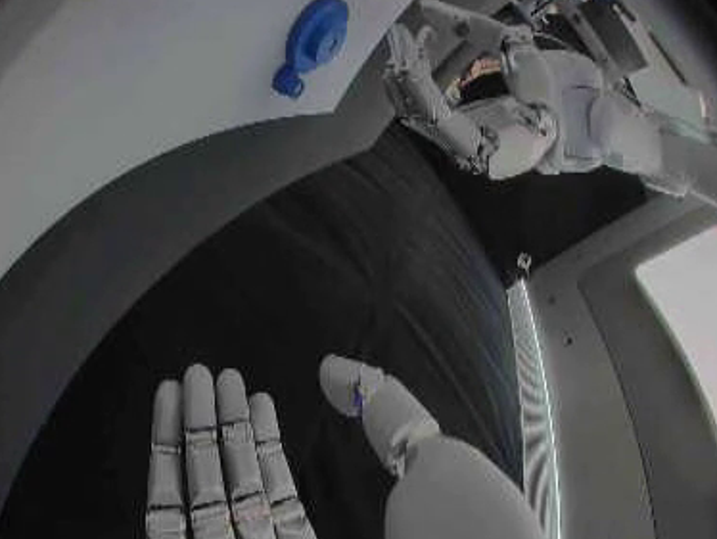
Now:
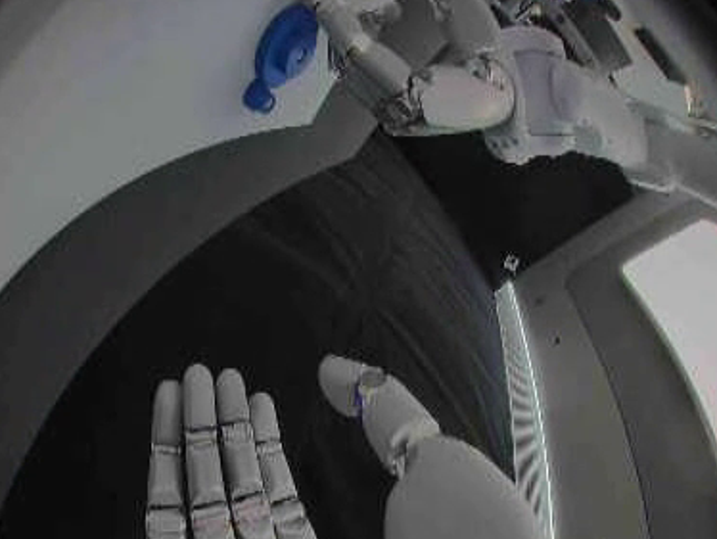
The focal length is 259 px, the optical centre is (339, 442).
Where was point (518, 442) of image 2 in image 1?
[528, 441]
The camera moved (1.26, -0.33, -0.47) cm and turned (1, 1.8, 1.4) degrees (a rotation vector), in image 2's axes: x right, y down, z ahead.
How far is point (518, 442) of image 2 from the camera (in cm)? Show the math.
In image 1: (528, 441)
Lens distortion: too large to triangulate
Depth by eye ≈ 166.5 cm
